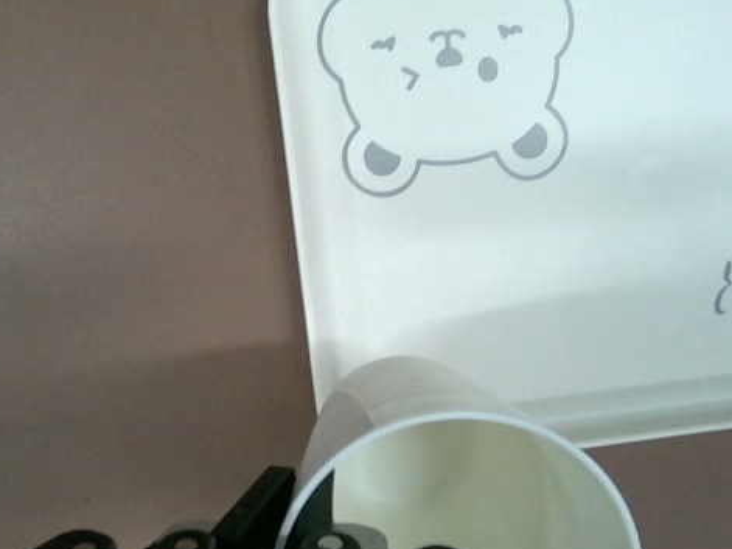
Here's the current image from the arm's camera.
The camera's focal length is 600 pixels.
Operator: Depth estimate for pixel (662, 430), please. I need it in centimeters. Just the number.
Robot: 26.8
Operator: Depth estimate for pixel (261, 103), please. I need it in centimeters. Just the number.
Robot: 24.3
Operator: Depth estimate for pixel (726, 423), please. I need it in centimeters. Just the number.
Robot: 27.0
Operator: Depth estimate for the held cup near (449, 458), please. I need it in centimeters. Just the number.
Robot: 21.7
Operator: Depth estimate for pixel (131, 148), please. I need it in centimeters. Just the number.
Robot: 23.9
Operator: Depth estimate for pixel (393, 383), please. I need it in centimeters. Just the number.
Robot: 19.3
